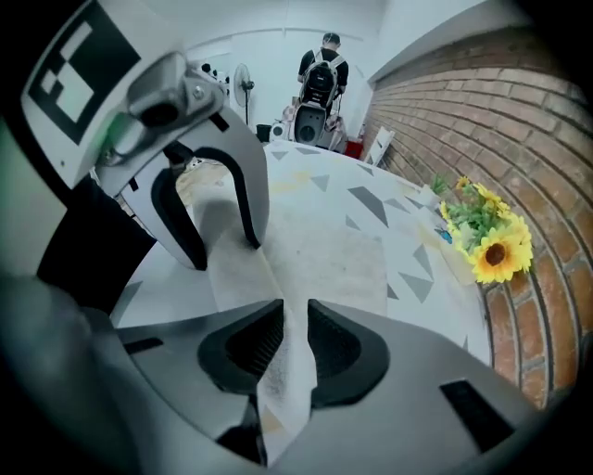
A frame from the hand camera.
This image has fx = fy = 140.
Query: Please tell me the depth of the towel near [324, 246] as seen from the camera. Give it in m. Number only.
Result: 0.182
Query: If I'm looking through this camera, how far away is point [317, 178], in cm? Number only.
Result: 29.3
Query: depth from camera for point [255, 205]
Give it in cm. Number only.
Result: 10.7
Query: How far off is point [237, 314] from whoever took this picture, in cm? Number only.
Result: 7.6
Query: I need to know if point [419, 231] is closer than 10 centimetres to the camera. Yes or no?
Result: No.
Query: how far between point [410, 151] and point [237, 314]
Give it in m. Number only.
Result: 0.924
